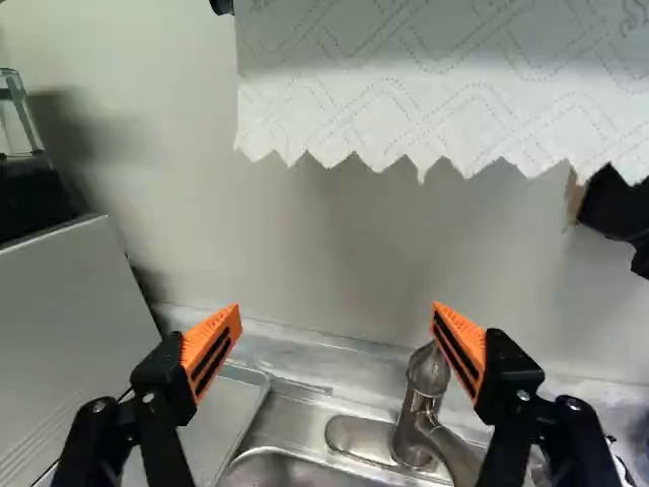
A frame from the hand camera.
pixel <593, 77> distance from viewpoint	3.7 in
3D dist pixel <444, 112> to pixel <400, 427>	14.8 in
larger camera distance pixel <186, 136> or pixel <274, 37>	pixel <186, 136>
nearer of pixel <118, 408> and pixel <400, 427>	pixel <118, 408>
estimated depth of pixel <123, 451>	4.1 in
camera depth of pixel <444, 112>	4.2 in
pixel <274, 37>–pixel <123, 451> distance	7.9 in
